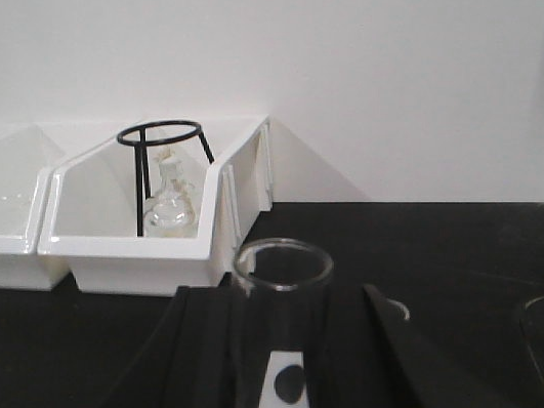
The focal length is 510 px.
<question>Camera distance of pixel x=446, y=77?</question>
<answer>Around 53.1 centimetres.</answer>
<question>Camera distance of pixel x=216, y=276?</question>
<answer>Around 44.8 centimetres.</answer>
<question>Camera distance of pixel x=378, y=239?</question>
<answer>Around 51.5 centimetres.</answer>
<question>Camera distance of pixel x=233, y=98?</question>
<answer>Around 58.9 centimetres.</answer>
